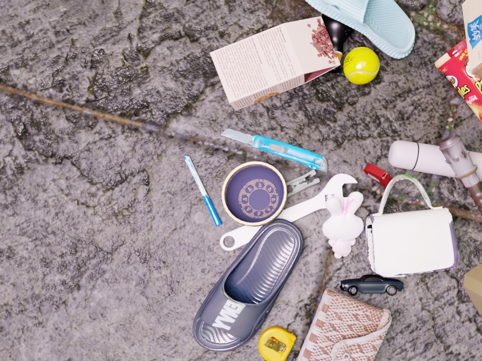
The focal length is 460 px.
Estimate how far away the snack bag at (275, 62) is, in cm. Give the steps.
Opposite edges: (221, 81), (330, 39)
Real size ≈ 21.0 cm
Size in the image = √((330 - 221)² + (81 - 39)²) = 117 px
Distance from the camera = focal length · real size / size in the image = 460 · 21.0 / 117 = 82.6 cm
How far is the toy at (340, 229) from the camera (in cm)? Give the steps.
Opposite edges: (337, 198), (337, 259)
Real size ≈ 10.9 cm
Size in the image = 259 - 198 = 61 px
Distance from the camera = focal length · real size / size in the image = 460 · 10.9 / 61 = 82.2 cm
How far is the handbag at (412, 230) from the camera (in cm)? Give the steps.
Opposite edges: (403, 174), (403, 276)
Real size ≈ 18.2 cm
Size in the image = 276 - 174 = 102 px
Distance from the camera = focal length · real size / size in the image = 460 · 18.2 / 102 = 82.1 cm
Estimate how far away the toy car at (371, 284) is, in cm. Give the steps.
Opposite edges: (339, 285), (403, 284)
Real size ≈ 11.4 cm
Size in the image = √((403 - 339)² + (285 - 284)²) = 64 px
Distance from the camera = focal length · real size / size in the image = 460 · 11.4 / 64 = 81.9 cm
